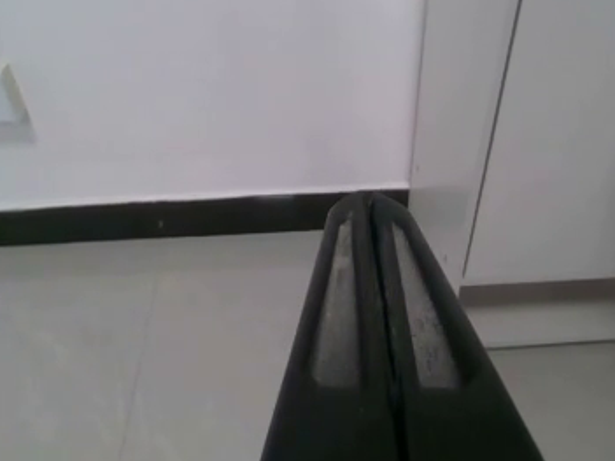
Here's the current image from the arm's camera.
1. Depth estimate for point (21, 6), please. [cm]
59.8 cm
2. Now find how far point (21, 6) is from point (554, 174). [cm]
55.9 cm
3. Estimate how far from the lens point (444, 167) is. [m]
0.590 m
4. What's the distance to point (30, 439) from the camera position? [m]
0.611 m
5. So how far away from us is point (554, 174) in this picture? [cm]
49.9 cm
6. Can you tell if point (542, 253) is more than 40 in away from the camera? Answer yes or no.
No
